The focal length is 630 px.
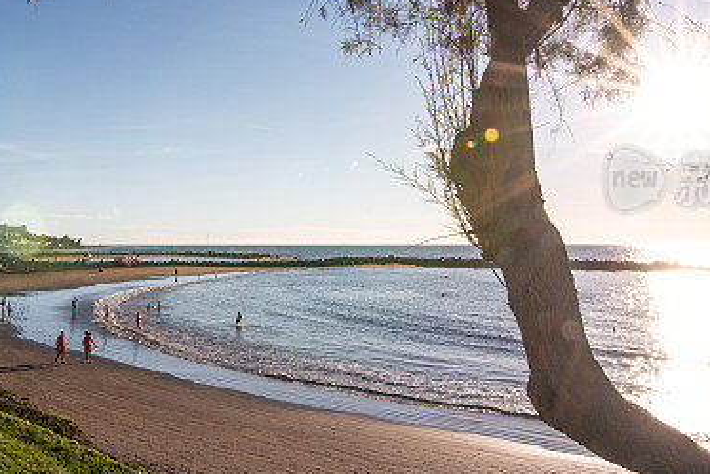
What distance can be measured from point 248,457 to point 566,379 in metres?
13.0

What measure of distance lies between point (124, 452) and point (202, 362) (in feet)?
54.9

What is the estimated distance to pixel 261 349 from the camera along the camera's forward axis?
3564 centimetres

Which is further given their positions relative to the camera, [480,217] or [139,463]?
[139,463]

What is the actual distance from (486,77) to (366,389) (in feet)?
79.5

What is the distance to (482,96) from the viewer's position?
3526 millimetres

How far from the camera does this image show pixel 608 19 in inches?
213

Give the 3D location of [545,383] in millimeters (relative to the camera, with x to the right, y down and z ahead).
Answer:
(1000, 779, 3714)

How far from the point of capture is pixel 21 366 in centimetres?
2481

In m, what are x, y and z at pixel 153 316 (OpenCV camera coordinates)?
(-15.76, 6.01, 47.10)

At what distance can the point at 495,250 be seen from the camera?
3599 millimetres

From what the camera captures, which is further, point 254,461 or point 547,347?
point 254,461

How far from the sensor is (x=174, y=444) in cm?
1550

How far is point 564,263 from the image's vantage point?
11.8ft

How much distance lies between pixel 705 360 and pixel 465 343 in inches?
513

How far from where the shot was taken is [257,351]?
114 feet

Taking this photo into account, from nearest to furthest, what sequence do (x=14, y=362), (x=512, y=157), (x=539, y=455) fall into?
(x=512, y=157), (x=539, y=455), (x=14, y=362)

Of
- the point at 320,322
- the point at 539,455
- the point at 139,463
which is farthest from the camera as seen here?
the point at 320,322

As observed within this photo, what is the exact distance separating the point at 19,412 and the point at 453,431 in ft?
42.5

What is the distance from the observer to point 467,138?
141 inches

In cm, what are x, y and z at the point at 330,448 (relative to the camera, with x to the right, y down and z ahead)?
(-82, 548, 1718)

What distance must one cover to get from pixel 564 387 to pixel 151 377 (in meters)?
23.6

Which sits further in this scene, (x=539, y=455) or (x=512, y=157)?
(x=539, y=455)
